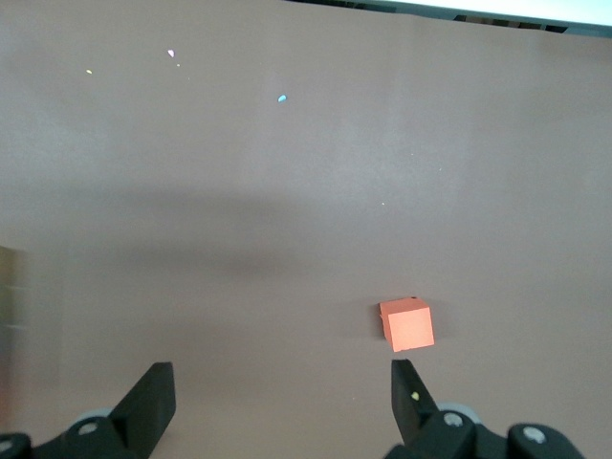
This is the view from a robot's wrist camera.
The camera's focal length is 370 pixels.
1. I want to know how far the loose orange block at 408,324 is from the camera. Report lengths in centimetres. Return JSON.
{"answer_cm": 54.0}
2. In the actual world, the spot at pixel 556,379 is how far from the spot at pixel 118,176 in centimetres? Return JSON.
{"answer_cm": 78.5}
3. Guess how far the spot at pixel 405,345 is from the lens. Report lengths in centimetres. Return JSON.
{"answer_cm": 54.4}
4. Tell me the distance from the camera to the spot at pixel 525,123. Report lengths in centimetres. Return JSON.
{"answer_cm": 56.0}
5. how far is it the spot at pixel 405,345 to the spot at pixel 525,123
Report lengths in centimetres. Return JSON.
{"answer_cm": 38.3}
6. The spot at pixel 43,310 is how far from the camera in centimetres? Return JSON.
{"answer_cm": 59.5}
